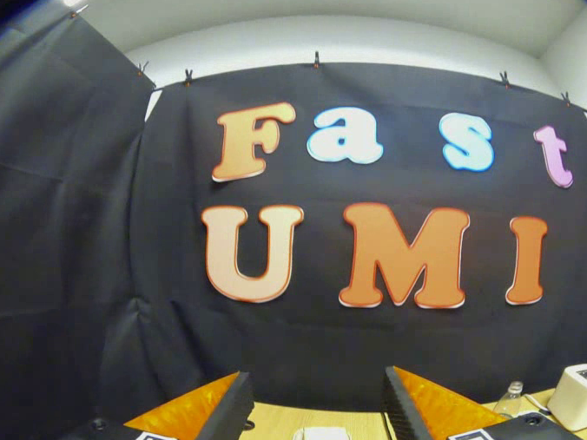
Prompt: camera distance: the spot at (505, 183) less than the spot at (366, 91)? Reply YES or NO.
Response: YES

Prompt: camera distance: the spot at (179, 385) less than the spot at (198, 126)? Reply YES or NO.
Response: YES

Prompt: Is the camera more than 52 in away from the spot at (413, 151)? Reply YES or NO.
Response: NO

Prompt: Tell me the distance from the viewpoint to the spot at (313, 351).
Response: About 29.3 in

Prompt: how far between the spot at (505, 183) and the spot at (313, 351)
Response: About 34.8 in

Prompt: If I drew a straight line from the spot at (119, 343) to the spot at (366, 91), how long would it be?
Response: About 53.9 in

